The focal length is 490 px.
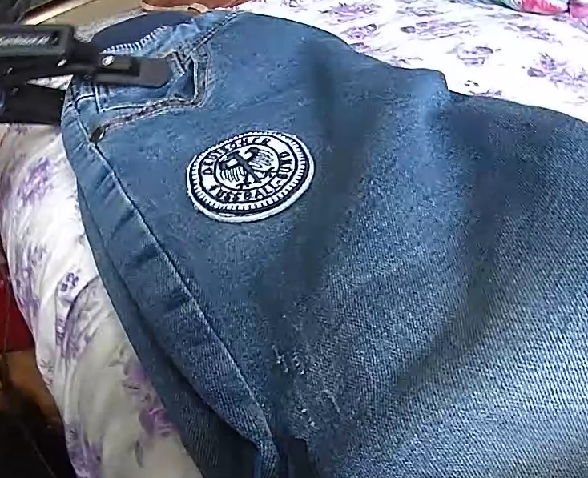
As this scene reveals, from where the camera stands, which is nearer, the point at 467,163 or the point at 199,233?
the point at 467,163

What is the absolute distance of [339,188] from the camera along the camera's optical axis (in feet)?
0.572

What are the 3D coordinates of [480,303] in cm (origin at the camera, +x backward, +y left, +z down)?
(-12.2, -4.9, 1.6)

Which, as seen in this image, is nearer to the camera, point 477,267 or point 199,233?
point 477,267

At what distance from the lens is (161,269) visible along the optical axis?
0.568 feet

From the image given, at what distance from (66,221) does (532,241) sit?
0.793 ft

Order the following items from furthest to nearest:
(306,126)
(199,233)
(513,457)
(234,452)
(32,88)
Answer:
1. (32,88)
2. (306,126)
3. (199,233)
4. (234,452)
5. (513,457)

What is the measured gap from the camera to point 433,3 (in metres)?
0.539

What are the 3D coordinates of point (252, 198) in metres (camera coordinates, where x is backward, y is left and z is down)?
(-0.192, 0.016, -0.016)

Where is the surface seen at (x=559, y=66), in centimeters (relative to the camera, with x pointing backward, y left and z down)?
(-35.2, -21.7, -15.3)

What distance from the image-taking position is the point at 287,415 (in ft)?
0.403

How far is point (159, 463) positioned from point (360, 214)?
0.105 metres

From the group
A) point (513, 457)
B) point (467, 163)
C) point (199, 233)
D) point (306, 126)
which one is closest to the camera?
point (513, 457)

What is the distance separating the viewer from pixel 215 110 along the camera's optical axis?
0.800 feet

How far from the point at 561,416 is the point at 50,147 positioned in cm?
35.1

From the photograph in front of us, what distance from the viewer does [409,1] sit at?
0.567m

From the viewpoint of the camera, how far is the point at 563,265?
0.117 metres

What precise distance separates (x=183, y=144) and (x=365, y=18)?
0.394 m

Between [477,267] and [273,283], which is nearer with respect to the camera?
[477,267]

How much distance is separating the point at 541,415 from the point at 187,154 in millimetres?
178

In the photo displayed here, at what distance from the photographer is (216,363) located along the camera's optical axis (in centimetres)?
13.9

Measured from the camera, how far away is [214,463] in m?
0.124

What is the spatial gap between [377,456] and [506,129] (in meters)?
0.113
